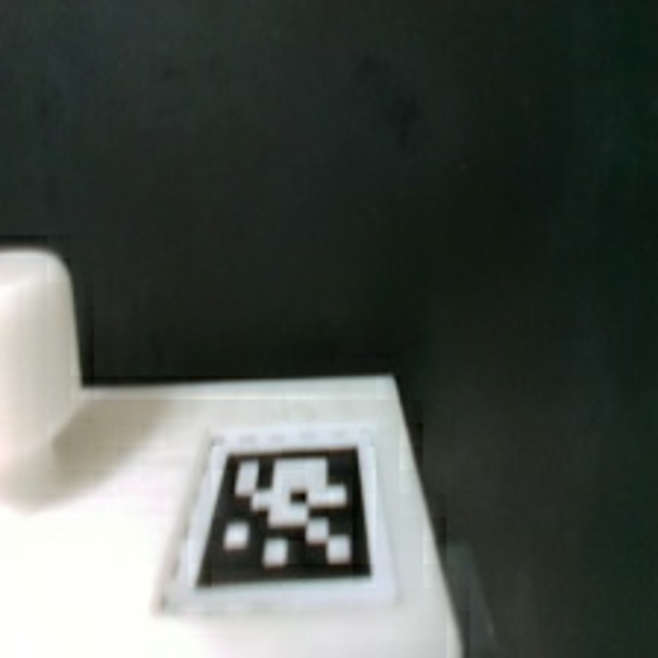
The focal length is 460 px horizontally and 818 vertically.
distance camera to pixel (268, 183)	10.3 cm
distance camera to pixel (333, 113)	10.1 cm
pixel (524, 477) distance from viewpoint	11.7 cm
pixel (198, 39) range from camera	9.8 cm
